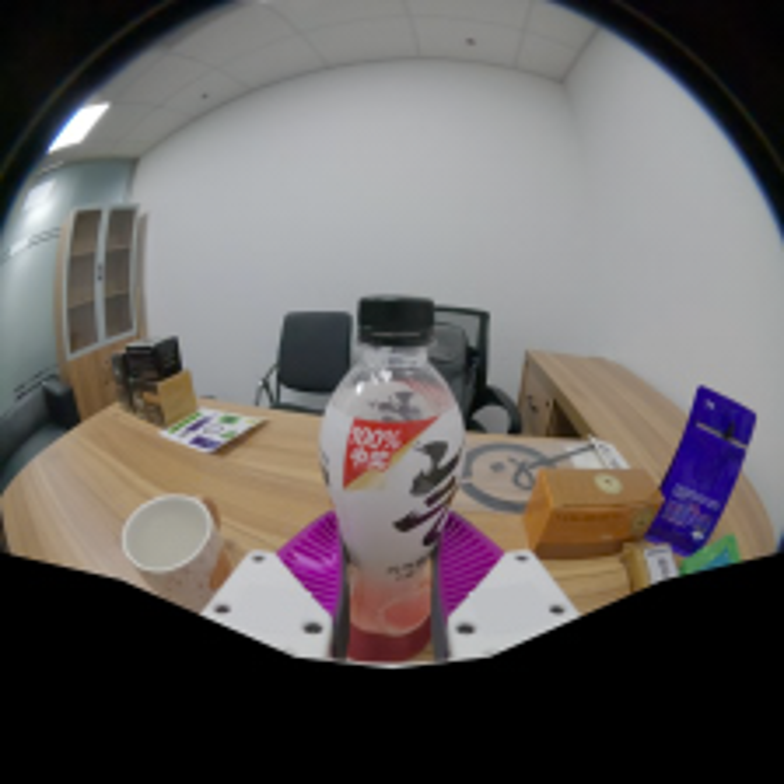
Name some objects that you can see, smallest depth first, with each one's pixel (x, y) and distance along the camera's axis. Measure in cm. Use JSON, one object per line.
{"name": "white mug", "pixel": [173, 540], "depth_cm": 20.1}
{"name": "brown wooden box", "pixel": [568, 512], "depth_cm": 22.9}
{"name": "black box", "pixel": [145, 358], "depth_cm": 43.8}
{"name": "brown wooden box", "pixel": [169, 400], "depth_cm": 48.1}
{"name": "black office chair", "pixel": [460, 344], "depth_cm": 104.2}
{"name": "black office chair", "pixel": [313, 355], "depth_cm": 142.0}

